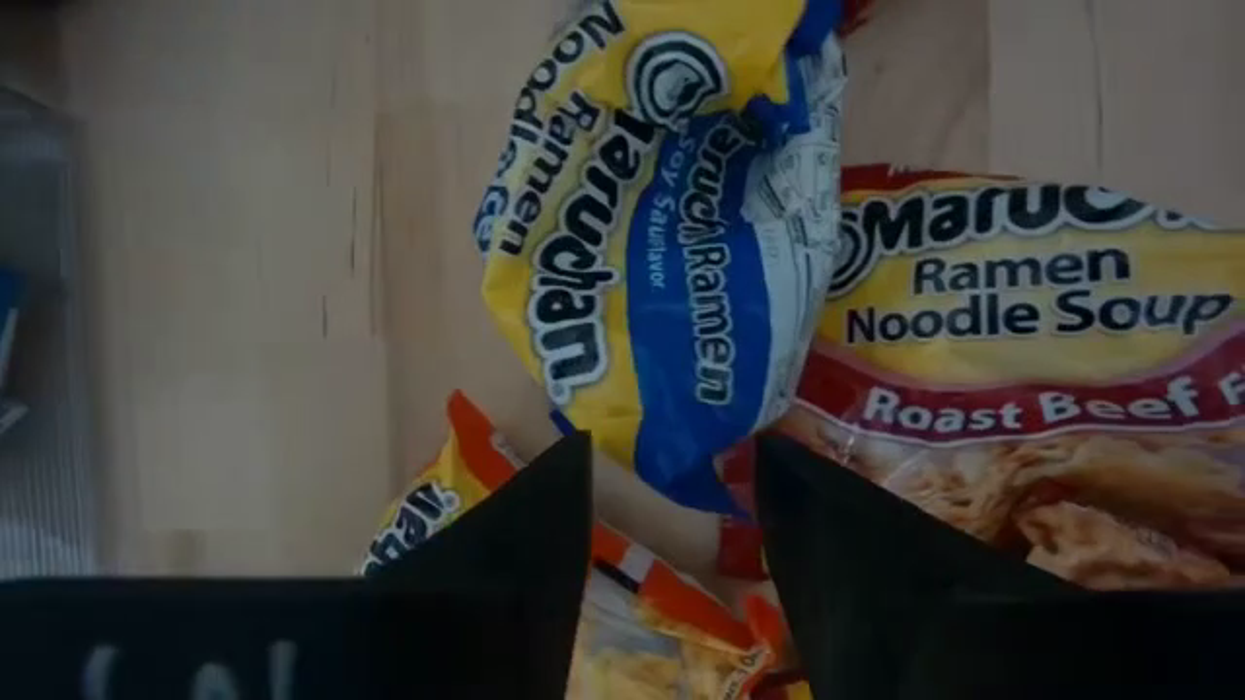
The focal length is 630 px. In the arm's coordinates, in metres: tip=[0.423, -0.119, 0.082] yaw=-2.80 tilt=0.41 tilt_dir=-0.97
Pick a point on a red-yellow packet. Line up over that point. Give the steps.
Red-yellow packet: pixel (664, 642)
Going straight down, the gripper lands at: (686, 464)
Offset right in the picture ≈ -0.008 m
Offset up in the picture ≈ -0.051 m
Picture right, in the arm's axes = (cos(yaw), sin(yaw)) = (cos(-2.80), sin(-2.80)) = (-0.942, -0.335)
Picture up, in the arm's axes = (-sin(yaw), cos(yaw)) = (0.335, -0.942)
Move = offset right * picture right + offset up * picture up = -0.008 * (-0.942, -0.335) + (-0.051) * (0.335, -0.942) = (-0.010, 0.051) m
Goal = tip + move = (0.423, -0.119) + (-0.010, 0.051) = (0.413, -0.068) m
Distance to move = sqrt((-0.010)^2 + 0.051^2) = 0.052 m
Lined up before the move (within 0.02 m)? 0.052 >= 0.02, so no
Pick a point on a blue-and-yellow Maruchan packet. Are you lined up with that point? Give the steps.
Blue-and-yellow Maruchan packet: pixel (658, 214)
Going straight down, the gripper lands at: (686, 464)
Offset right in the picture ≈ -0.006 m
Offset up in the picture ≈ 0.047 m
Picture right, in the arm's axes = (cos(yaw), sin(yaw)) = (cos(-2.80), sin(-2.80)) = (-0.942, -0.335)
Picture up, in the arm's axes = (-sin(yaw), cos(yaw)) = (0.335, -0.942)
Move = offset right * picture right + offset up * picture up = -0.006 * (-0.942, -0.335) + 0.047 * (0.335, -0.942) = (0.021, -0.042) m
Goal = tip + move = (0.423, -0.119) + (0.021, -0.042) = (0.444, -0.161) m
Distance to move = sqrt(0.021^2 + (-0.042)^2) = 0.047 m
Lined up (within 0.02 m)? 0.047 >= 0.02, so no
